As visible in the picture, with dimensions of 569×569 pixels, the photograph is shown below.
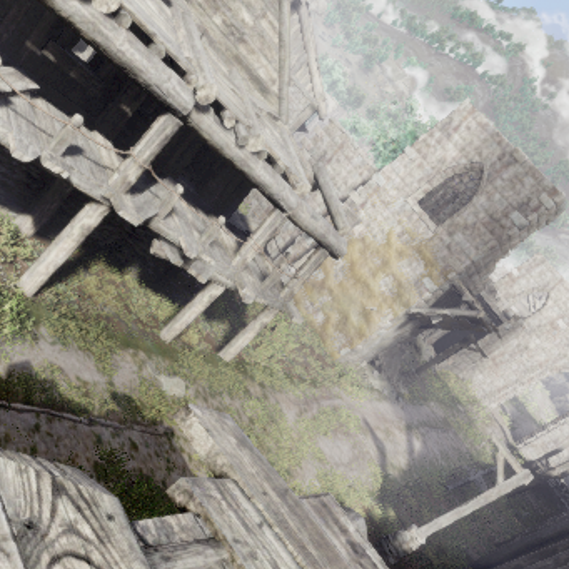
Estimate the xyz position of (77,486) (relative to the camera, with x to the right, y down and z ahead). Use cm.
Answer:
(-76, 74, 184)

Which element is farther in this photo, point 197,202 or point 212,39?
point 197,202

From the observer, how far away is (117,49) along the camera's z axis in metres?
8.58

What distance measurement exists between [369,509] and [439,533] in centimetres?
422

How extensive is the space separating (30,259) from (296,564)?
1085 centimetres

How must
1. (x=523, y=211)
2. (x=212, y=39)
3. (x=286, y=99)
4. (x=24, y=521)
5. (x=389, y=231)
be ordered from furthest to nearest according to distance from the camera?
(x=389, y=231), (x=523, y=211), (x=286, y=99), (x=212, y=39), (x=24, y=521)

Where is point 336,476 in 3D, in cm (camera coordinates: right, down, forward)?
(155, 598, 1637)

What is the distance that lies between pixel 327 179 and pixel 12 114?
9.20 meters

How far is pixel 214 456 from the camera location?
9.87ft

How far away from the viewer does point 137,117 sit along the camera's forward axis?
11.9m

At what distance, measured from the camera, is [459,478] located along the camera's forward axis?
27660 millimetres

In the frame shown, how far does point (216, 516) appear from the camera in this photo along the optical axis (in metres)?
2.39

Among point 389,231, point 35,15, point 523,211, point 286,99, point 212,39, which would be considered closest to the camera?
point 35,15

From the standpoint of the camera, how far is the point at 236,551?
7.39 feet

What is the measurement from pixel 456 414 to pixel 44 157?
32.7 metres

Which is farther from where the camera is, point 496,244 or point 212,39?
point 496,244

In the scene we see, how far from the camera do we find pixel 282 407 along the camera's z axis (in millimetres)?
16776

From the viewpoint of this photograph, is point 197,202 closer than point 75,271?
No

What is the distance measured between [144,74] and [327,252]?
7715 millimetres

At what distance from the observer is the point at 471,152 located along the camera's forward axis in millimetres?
24062

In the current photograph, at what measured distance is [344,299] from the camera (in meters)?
25.0

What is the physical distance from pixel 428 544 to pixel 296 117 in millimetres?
24980

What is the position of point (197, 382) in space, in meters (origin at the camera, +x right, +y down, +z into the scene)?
(-2.28, 2.59, 13.54)
